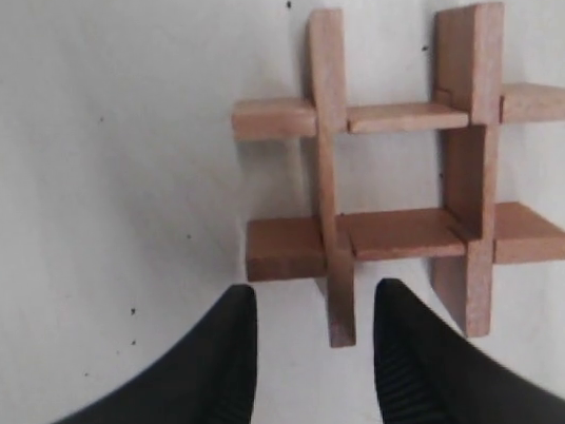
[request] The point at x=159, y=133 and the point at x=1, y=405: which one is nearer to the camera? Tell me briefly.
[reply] Going with the point at x=159, y=133.
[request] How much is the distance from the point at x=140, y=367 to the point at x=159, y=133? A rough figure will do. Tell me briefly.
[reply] Looks like 7cm.
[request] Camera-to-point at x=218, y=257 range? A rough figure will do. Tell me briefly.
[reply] I'd estimate 14cm.
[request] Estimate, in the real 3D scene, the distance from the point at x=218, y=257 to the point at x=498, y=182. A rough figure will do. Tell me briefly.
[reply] Roughly 8cm in a straight line.
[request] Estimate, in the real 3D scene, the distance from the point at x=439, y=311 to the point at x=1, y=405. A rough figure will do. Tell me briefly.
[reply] approx 13cm
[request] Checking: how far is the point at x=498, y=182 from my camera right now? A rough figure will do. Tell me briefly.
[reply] About 14cm from the camera.
